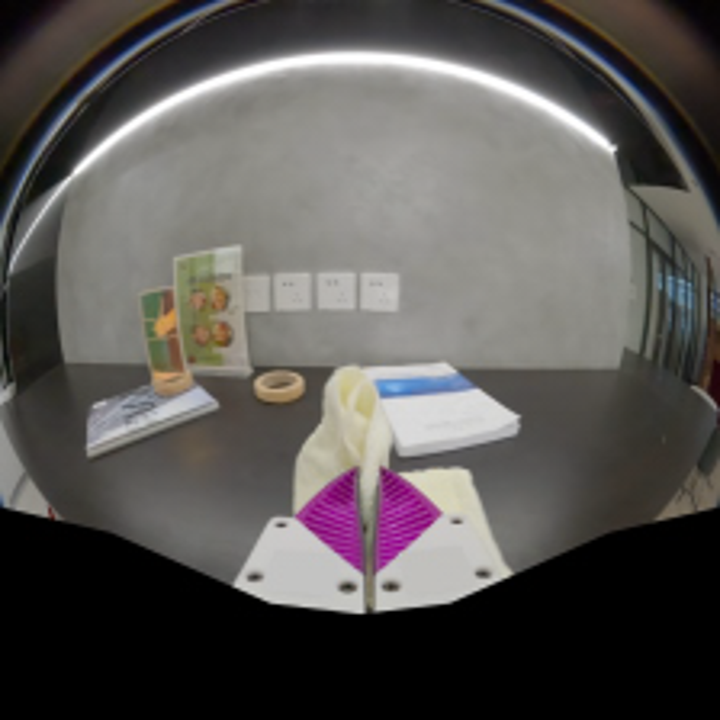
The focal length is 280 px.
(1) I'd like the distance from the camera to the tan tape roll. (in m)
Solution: Approximately 0.568 meters
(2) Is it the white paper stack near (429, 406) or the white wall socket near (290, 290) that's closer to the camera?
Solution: The white paper stack
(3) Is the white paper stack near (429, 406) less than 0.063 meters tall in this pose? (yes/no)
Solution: Yes
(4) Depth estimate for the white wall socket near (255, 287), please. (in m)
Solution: Approximately 0.636 meters
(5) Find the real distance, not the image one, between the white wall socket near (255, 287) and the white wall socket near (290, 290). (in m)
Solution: Approximately 0.091 meters
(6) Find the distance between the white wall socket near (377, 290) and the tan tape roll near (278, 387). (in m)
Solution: Approximately 0.314 meters
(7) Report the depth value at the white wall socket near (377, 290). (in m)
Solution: Approximately 0.646 meters
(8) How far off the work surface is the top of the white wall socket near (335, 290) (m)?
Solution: Approximately 0.226 meters
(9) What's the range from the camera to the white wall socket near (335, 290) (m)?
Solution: Approximately 0.644 meters
